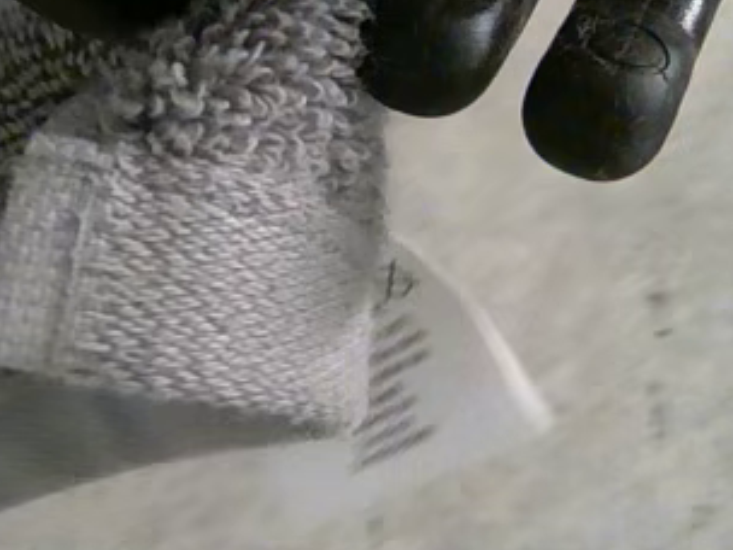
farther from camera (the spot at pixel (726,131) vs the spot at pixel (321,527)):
The spot at pixel (726,131).
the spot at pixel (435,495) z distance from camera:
59.2cm.
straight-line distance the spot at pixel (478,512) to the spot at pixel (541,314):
12.8cm.
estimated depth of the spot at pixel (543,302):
61.6cm.
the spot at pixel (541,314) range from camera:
61.6cm.
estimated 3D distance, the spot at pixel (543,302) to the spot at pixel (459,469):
11.6cm.
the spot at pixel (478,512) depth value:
60.4cm.
